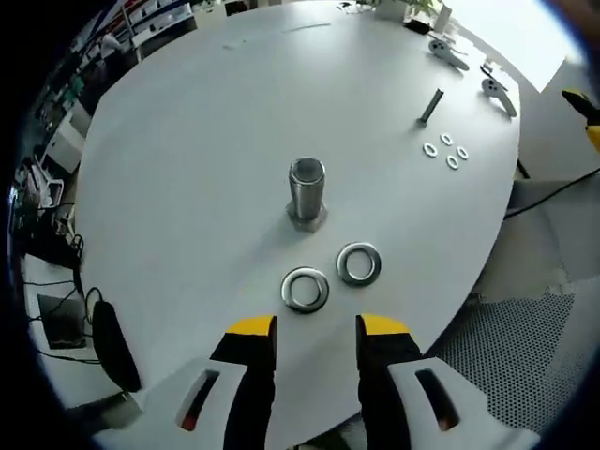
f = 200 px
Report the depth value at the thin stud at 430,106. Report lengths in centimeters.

16.6

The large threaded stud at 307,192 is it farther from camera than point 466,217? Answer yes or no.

No.

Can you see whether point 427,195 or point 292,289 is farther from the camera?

point 427,195

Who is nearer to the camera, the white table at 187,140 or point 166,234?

point 166,234

